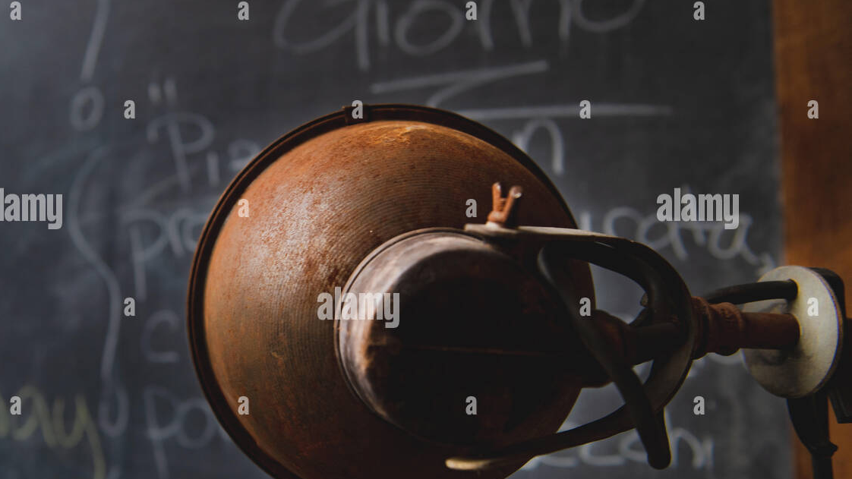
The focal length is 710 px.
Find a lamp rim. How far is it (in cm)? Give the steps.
Pixel: (220, 219)
Edges: (223, 427), (404, 104)
Apparent size = √((404 - 223)² + (427 - 104)²) = 370 px
Real size ≈ 16.0 cm
Distance = focal length × real size / apparent size = 710 × 16.0 / 370 = 30.7 cm
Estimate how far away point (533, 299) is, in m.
0.23
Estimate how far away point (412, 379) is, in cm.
22.9
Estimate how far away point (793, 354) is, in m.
0.31
